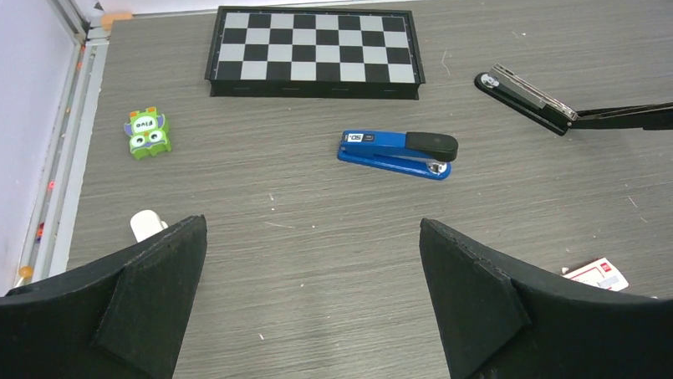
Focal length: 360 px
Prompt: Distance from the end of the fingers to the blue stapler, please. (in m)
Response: It measures 0.330 m.

